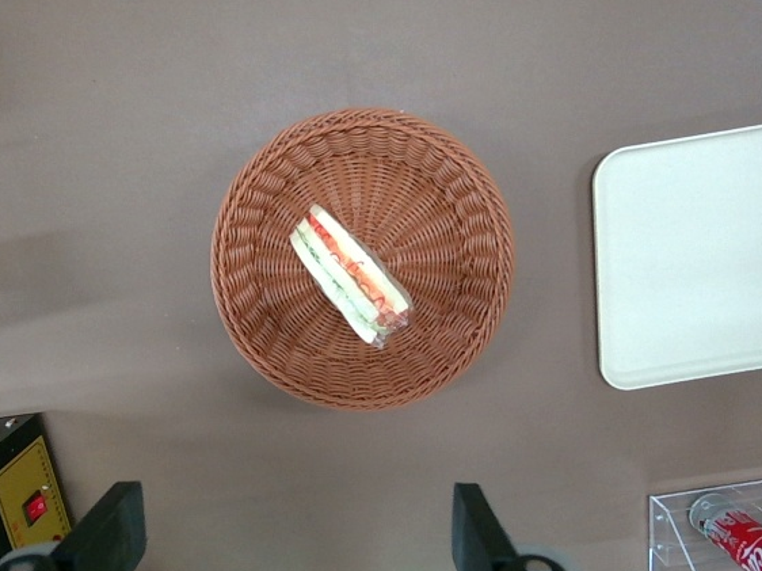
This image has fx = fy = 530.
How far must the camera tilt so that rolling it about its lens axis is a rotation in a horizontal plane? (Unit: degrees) 12 deg
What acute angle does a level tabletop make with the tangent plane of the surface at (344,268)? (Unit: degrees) 40 deg
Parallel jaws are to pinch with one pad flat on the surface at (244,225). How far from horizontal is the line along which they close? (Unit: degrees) 28 deg
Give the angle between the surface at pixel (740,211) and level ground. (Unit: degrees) 0 deg
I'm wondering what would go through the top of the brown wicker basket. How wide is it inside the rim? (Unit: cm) 27.1 centimeters
